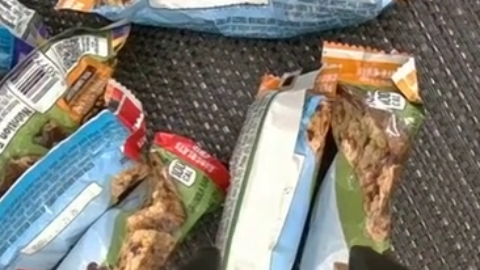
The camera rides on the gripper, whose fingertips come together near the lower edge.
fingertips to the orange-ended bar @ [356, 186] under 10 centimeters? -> Yes.
